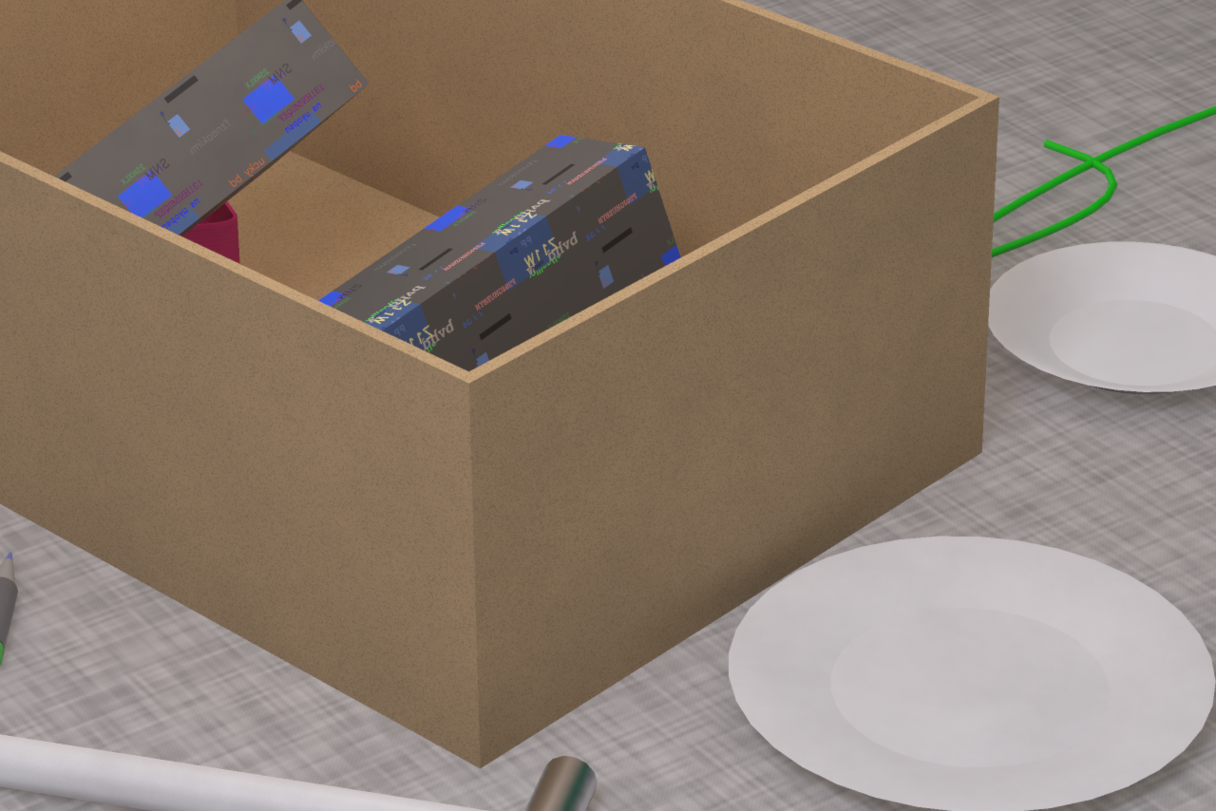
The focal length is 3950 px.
(1) Measure how far the plate located at (1112, 315) and the spot at pixel (741, 662) are from each other. Give it in m.
Solution: 0.44 metres
(2) Camera-to-spot at pixel (936, 274) range in m?
Solution: 2.09 metres
(3) How far back from the lens is the plate located at (1112, 315) in m?
Solution: 2.32 metres
(4) The spot at pixel (301, 249) or the spot at pixel (88, 448), farther from camera?
Solution: the spot at pixel (301, 249)
(5) For this image, determine the depth of the spot at pixel (102, 481). Give it in m.
Solution: 2.07 metres
(6) Where along the depth axis is the spot at pixel (377, 638), counting from the camera in m?
Solution: 1.96 metres
(7) Estimate the real-world distance between the spot at pixel (88, 448) and the spot at pixel (102, 481). Give it in m.
Solution: 0.02 metres
